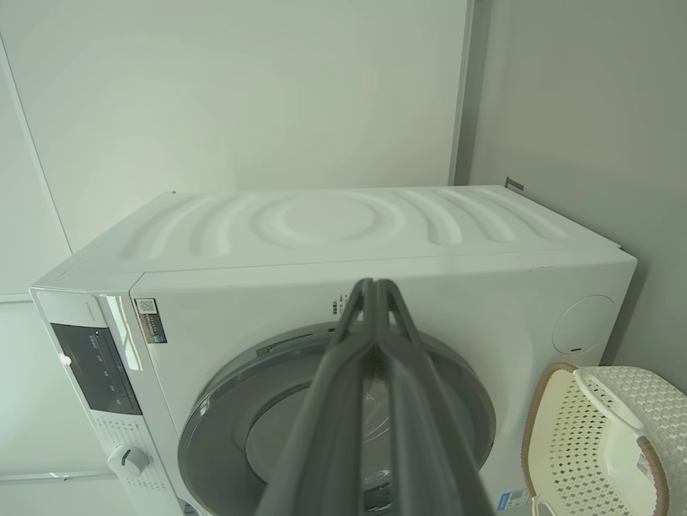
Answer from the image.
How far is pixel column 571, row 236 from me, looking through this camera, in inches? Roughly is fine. 20 in
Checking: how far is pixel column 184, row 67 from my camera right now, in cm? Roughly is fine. 99 cm
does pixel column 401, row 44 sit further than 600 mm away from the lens yep
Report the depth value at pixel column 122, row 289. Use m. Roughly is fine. 0.40 m
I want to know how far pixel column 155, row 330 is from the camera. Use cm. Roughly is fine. 42 cm
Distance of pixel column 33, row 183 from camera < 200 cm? yep
